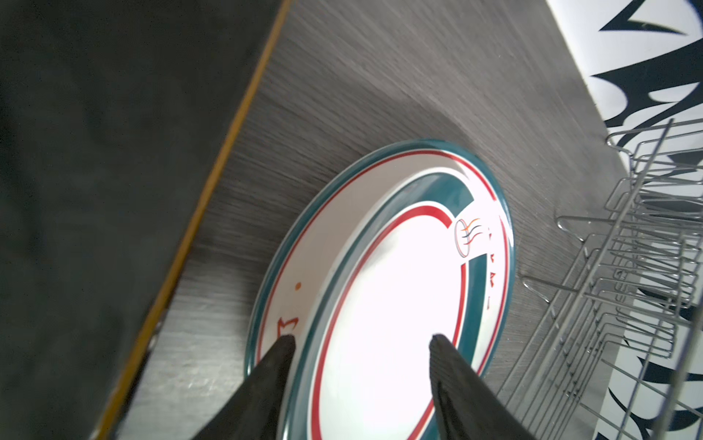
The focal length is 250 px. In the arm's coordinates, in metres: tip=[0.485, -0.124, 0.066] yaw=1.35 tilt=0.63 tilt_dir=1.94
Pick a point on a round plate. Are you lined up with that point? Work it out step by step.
Round plate: at (391, 268)
Where the gripper would land if lowered straight down: (310, 297)
Gap right in the image ≈ 0.042 m
Gap up in the image ≈ 0.014 m
Image right, in the arm's axes = (cos(yaw), sin(yaw)) = (cos(1.35), sin(1.35)) = (0.219, 0.976)
Image up, in the arm's axes = (-sin(yaw), cos(yaw)) = (-0.976, 0.219)
Move = gap right × image right + gap up × image up = 0.042 × (0.219, 0.976) + 0.014 × (-0.976, 0.219) = (-0.004, 0.044) m
New position = tip + move = (0.485, -0.124) + (-0.004, 0.044) = (0.481, -0.080) m
Length of the move = √((-0.004)² + 0.044²) = 0.044 m
Lined up (within 0.02 m)? 0.044 ≥ 0.02, so no
